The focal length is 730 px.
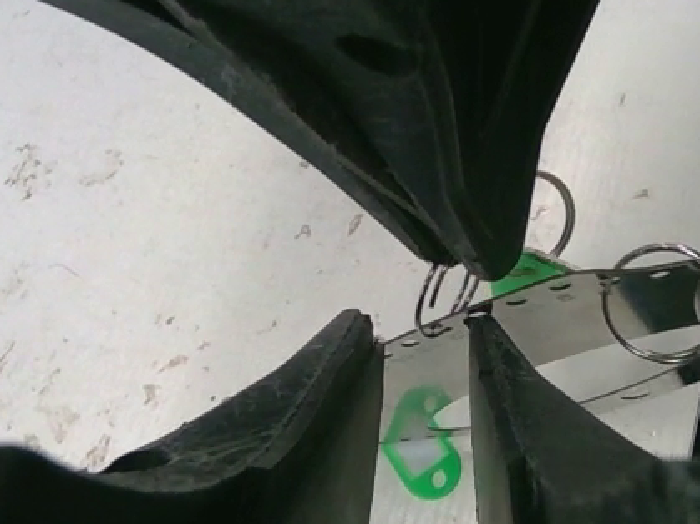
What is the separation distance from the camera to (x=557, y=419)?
0.283 ft

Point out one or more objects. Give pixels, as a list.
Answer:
- keyring (608, 311)

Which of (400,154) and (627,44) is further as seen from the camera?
(627,44)

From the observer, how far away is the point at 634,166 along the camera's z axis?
0.296 meters

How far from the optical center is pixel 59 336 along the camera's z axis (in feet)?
1.150

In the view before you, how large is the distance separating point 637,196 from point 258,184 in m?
0.176

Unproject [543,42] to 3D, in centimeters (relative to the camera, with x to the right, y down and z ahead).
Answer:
(2.9, -3.3, 10.5)

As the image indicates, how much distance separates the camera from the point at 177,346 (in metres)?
0.328

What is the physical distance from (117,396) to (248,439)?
260 millimetres

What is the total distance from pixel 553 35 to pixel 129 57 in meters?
0.361

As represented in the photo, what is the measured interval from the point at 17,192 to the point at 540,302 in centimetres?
33.3

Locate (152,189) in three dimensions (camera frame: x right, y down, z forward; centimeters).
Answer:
(-9.6, -3.6, 37.3)

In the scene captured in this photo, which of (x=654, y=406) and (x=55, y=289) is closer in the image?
(x=654, y=406)

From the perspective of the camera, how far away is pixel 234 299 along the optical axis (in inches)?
12.96

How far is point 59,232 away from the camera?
14.92 inches

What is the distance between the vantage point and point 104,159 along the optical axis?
393 mm

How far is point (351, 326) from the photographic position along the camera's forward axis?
0.438 feet

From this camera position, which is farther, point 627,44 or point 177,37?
point 627,44
